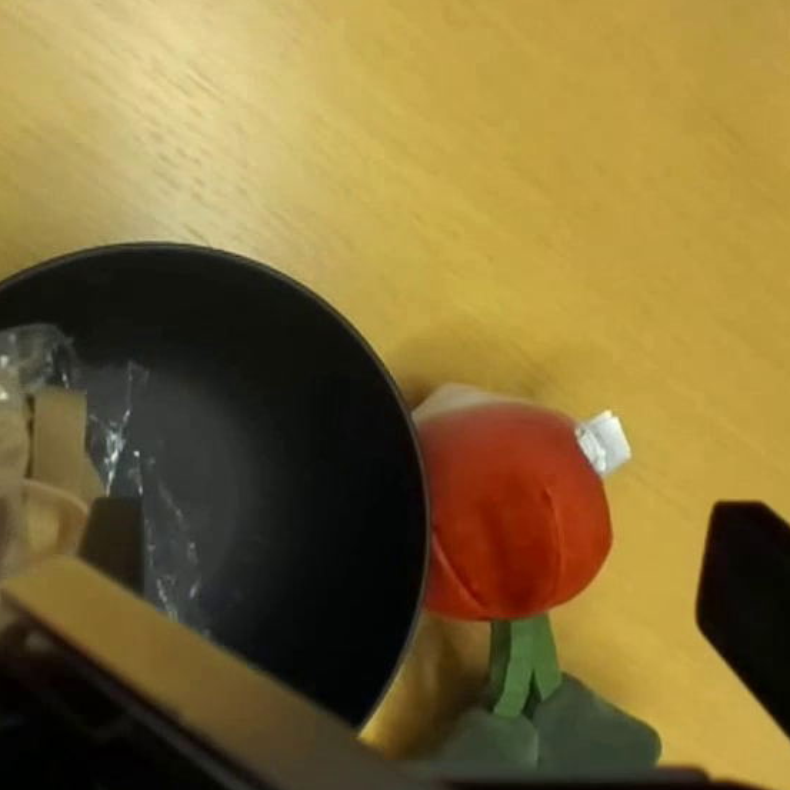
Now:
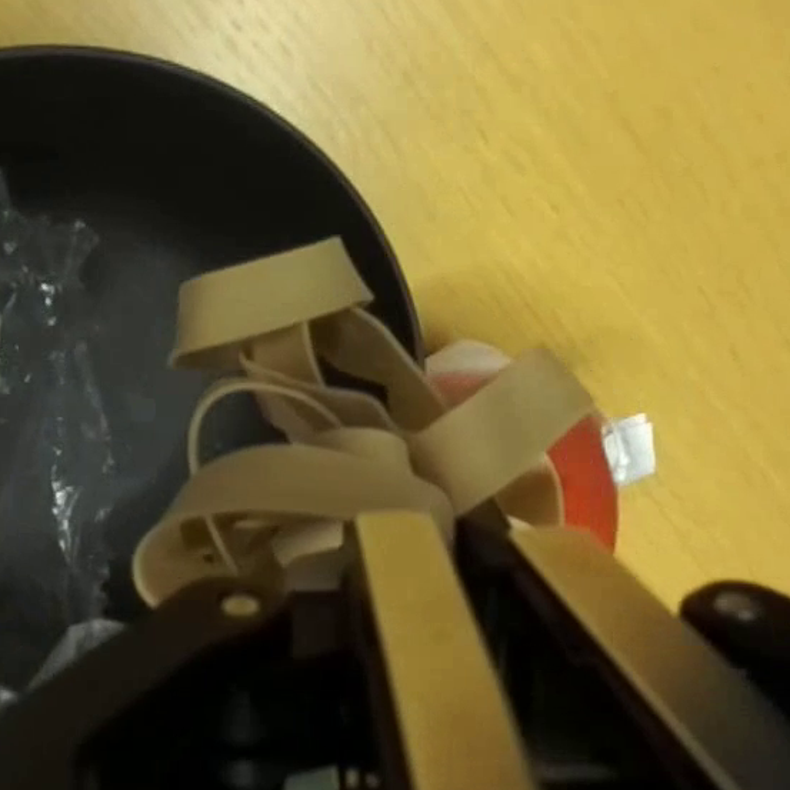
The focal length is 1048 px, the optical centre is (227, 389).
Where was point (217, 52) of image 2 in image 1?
[189, 206]
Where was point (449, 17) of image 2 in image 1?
[365, 133]
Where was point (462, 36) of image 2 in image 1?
[379, 144]
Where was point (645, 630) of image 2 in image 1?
on the gripper
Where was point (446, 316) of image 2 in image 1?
[424, 369]
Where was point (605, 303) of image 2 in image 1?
[555, 326]
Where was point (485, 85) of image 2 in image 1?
[408, 177]
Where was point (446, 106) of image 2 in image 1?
[381, 201]
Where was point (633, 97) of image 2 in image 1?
[532, 156]
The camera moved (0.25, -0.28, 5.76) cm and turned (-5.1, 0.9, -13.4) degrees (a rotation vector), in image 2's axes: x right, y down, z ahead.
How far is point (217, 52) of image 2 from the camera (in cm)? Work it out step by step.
Match in image 1: (189, 206)
Lens distortion: small
Corrected for the turn = (189, 206) rotated by (5.1, -0.9, 13.4) degrees = (227, 103)
Shift in y = 103 - 52 = 51 px
Pixels from centre = 103 - 389 = -286 px
Depth = (focal length * move down - pixels from centre * move ahead) / shift = (1048 * (-0.28) - (-286) * 5.76) / 51 = (-293.44 - (-1647.36)) / 51 = 1353.92 / 51 = 26.5 cm
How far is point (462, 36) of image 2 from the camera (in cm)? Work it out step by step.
Match in image 1: (379, 144)
Lens distortion: small
Corrected for the turn = (379, 144) rotated by (5.1, -0.9, 13.4) degrees = (430, 86)
Shift in y = 86 - 36 = 50 px
Pixels from centre = 86 - 389 = -303 px
Depth = (focal length * move down - pixels from centre * move ahead) / shift = (1048 * (-0.28) - (-303) * 5.76) / 50 = (-293.44 - (-1745.28)) / 50 = 1451.84 / 50 = 29.0 cm
